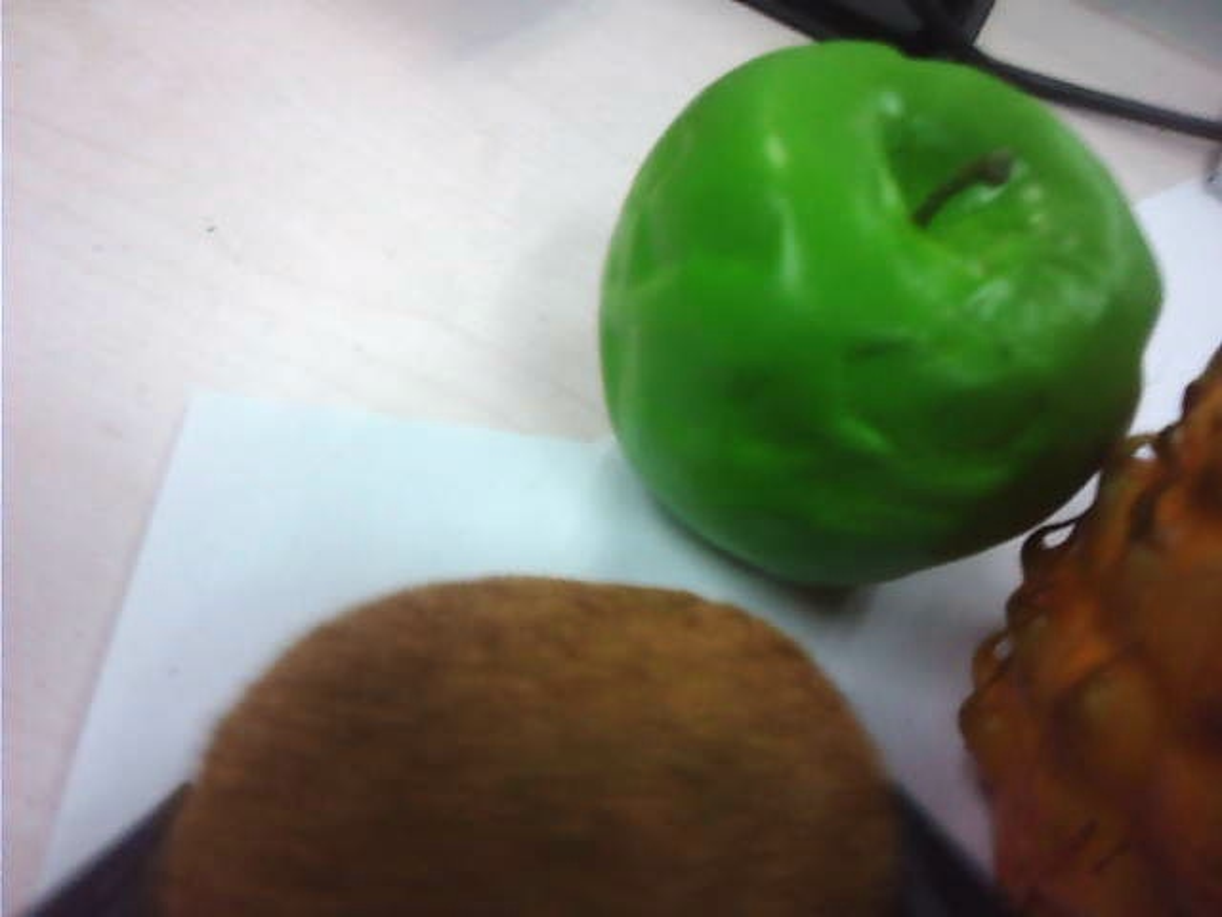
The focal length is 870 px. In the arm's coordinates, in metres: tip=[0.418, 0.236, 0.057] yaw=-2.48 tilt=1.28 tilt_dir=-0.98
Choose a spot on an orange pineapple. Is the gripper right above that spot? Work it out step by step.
Orange pineapple: at (1117, 707)
Where the gripper would land: (541, 794)
Offset right in the image ~ 0.058 m
Offset up in the image ~ 0.007 m
Image right, in the arm's axes = (cos(yaw), sin(yaw)) = (cos(-2.48), sin(-2.48)) = (-0.789, -0.614)
Image up, in the arm's axes = (-sin(yaw), cos(yaw)) = (0.614, -0.789)
Move = offset right * image right + offset up * image up = 0.058 * (-0.789, -0.614) + 0.007 * (0.614, -0.789) = (-0.041, -0.041) m
New position = tip + move = (0.418, 0.236) + (-0.041, -0.041) = (0.377, 0.195) m
Length of the move = sqrt((-0.041)**2 + (-0.041)**2) = 0.058 m
Lined up (within 0.02 m)? 0.058 >= 0.02, so no
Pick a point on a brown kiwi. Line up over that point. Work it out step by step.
Brown kiwi: at (526, 755)
Where the gripper would land: (541, 794)
Offset right in the image ~ -0.004 m
Offset up in the image ~ -0.004 m
Image right, in the arm's axes = (cos(yaw), sin(yaw)) = (cos(-2.48), sin(-2.48)) = (-0.789, -0.614)
Image up, in the arm's axes = (-sin(yaw), cos(yaw)) = (0.614, -0.789)
Move = offset right * image right + offset up * image up = -0.004 * (-0.789, -0.614) + (-0.004) * (0.614, -0.789) = (0.001, 0.006) m
New position = tip + move = (0.418, 0.236) + (0.001, 0.006) = (0.419, 0.242) m
Length of the move = sqrt(0.001**2 + 0.006**2) = 0.006 m
Lined up already (within 0.02 m)? 0.006 < 0.02, so yes
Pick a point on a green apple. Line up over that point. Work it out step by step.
Green apple: at (871, 306)
Where the gripper would land: (541, 794)
Offset right in the image ~ 0.027 m
Offset up in the image ~ 0.043 m
Image right, in the arm's axes = (cos(yaw), sin(yaw)) = (cos(-2.48), sin(-2.48)) = (-0.789, -0.614)
Image up, in the arm's axes = (-sin(yaw), cos(yaw)) = (0.614, -0.789)
Move = offset right * image right + offset up * image up = 0.027 * (-0.789, -0.614) + 0.043 * (0.614, -0.789) = (0.005, -0.051) m
New position = tip + move = (0.418, 0.236) + (0.005, -0.051) = (0.423, 0.185) m
Length of the move = sqrt(0.005**2 + (-0.051)**2) = 0.051 m
Lined up already (within 0.02 m)? 0.051 >= 0.02, so no
